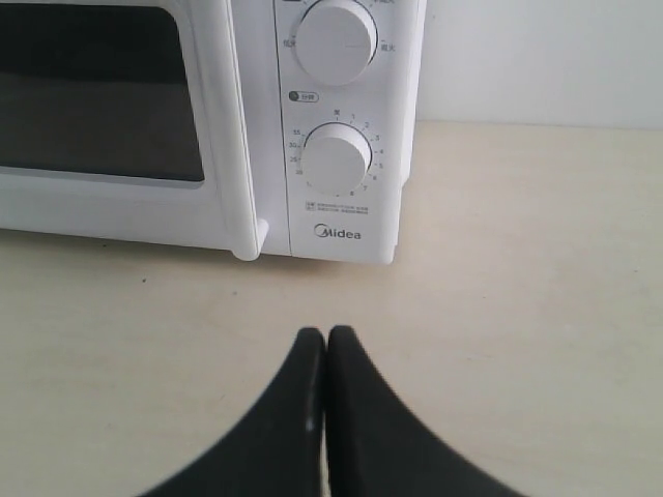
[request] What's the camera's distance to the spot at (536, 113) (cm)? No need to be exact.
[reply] 64 cm
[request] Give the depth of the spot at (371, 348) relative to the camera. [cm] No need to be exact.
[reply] 35 cm
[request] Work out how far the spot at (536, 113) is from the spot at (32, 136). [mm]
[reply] 543 mm
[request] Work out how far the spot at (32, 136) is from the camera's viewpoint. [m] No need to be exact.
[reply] 0.38 m
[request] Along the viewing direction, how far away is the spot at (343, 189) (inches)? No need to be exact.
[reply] 14 in
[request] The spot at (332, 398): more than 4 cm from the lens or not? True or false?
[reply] True
